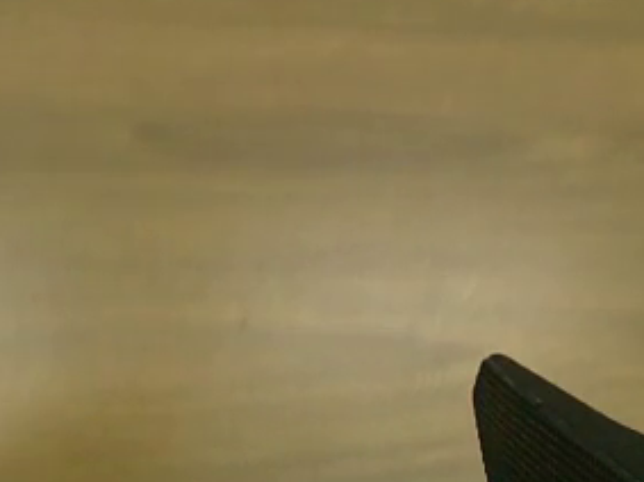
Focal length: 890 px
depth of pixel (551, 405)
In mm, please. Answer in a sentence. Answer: The estimated depth of pixel (551, 405) from the camera is 120 millimeters.
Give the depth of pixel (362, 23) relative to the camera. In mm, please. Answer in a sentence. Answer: The distance from the camera to pixel (362, 23) is 339 millimeters.
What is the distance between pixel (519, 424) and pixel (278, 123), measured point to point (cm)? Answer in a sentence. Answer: Going straight from pixel (519, 424) to pixel (278, 123) covers 21.1 centimeters.
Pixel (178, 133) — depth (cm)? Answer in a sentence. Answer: From where the picture was taken, pixel (178, 133) is about 31.2 centimeters away.
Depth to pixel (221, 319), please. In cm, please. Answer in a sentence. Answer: The range from the camera to pixel (221, 319) is 30.7 centimeters.
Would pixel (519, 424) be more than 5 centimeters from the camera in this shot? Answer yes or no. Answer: yes
